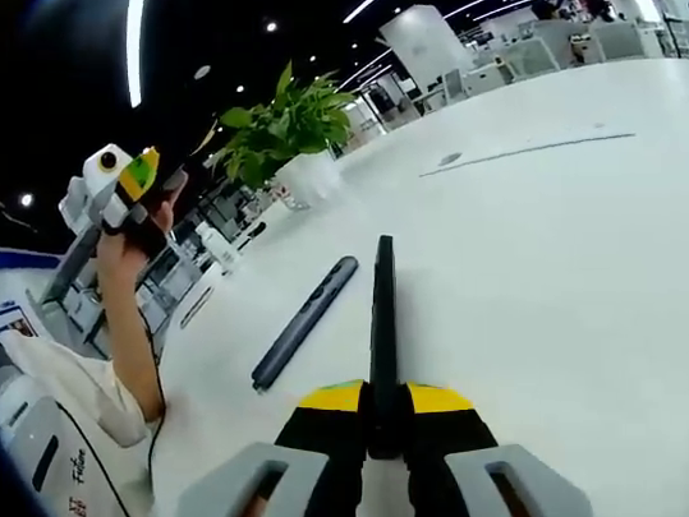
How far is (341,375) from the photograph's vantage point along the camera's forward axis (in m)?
0.16

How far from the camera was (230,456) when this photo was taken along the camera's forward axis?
6.25 inches

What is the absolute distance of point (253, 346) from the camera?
0.28 metres

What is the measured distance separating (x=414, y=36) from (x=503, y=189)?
5.55 m

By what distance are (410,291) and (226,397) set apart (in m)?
0.22

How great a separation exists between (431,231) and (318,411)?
189 millimetres

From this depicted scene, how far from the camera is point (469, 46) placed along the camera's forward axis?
3.58 metres

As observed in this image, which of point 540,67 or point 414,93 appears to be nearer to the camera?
point 540,67

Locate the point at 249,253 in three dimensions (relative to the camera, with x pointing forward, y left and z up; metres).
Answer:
(0.818, 0.301, 0.017)

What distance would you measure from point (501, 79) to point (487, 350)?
311.6cm

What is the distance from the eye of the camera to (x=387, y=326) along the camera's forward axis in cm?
12.8

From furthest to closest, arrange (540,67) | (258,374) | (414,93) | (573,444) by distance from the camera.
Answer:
(414,93) > (540,67) > (258,374) > (573,444)

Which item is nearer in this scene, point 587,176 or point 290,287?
point 587,176

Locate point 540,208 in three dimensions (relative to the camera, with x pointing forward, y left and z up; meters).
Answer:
(0.155, -0.141, 0.038)

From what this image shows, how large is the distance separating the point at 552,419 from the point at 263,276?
473 millimetres

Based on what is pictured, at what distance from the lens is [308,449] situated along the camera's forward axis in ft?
0.20

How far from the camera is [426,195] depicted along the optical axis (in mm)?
300

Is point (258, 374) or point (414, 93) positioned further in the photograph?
point (414, 93)

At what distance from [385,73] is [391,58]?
37.8cm

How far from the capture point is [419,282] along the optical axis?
18.6cm

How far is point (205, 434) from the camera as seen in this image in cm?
20.4

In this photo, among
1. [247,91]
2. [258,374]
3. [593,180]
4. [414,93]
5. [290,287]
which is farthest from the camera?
[414,93]

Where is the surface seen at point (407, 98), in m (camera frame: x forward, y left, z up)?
(4.692, -1.183, 3.282)
